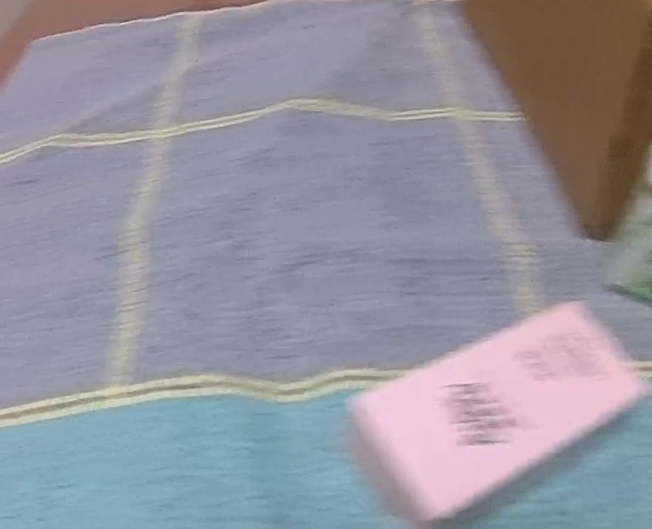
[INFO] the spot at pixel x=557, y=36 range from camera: 243 millimetres
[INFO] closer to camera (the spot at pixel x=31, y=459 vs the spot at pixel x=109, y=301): the spot at pixel x=31, y=459
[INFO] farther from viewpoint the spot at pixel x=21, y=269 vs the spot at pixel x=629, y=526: the spot at pixel x=21, y=269
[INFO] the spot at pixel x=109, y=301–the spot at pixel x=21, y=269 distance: 48 millimetres
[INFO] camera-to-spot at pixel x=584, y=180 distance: 236 millimetres
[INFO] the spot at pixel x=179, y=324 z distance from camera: 212 millimetres
